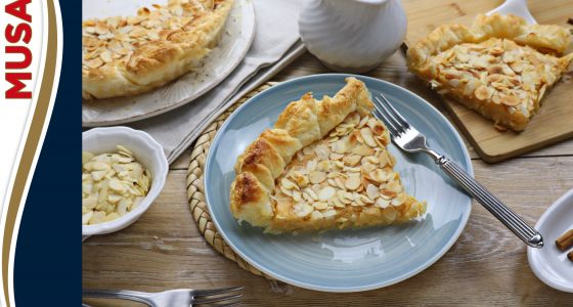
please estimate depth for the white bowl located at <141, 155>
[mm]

759

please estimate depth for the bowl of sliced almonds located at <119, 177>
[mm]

745

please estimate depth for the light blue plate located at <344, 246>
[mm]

731

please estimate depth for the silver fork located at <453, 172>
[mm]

761

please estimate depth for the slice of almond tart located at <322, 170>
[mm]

755

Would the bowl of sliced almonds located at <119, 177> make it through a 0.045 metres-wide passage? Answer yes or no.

No

